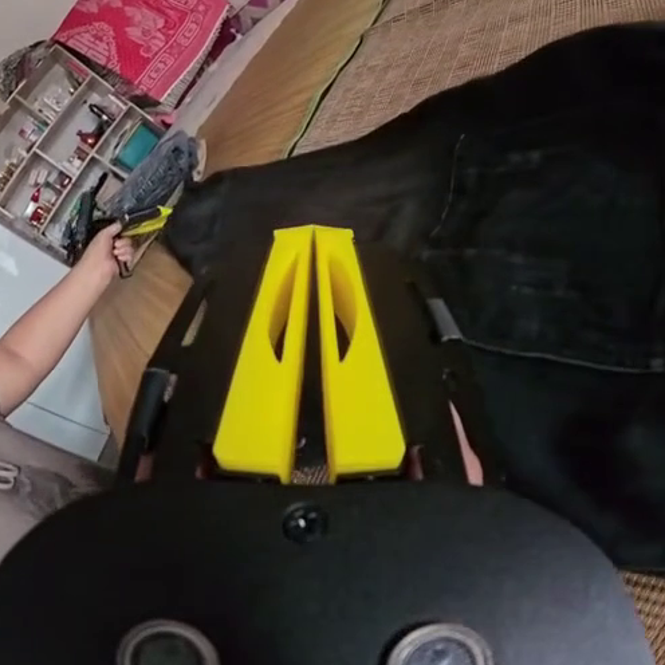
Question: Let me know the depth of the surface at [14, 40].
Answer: 191.6 centimeters

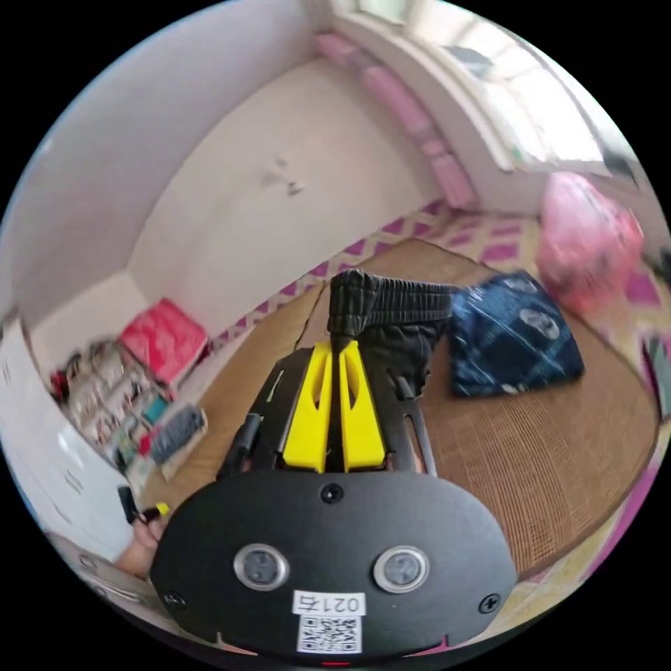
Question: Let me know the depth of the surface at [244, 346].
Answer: 196.1 centimeters

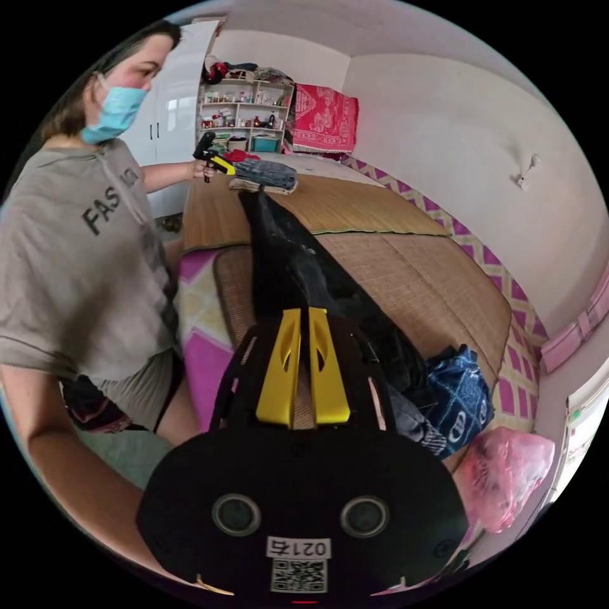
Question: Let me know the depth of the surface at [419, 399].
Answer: 39.0 centimeters

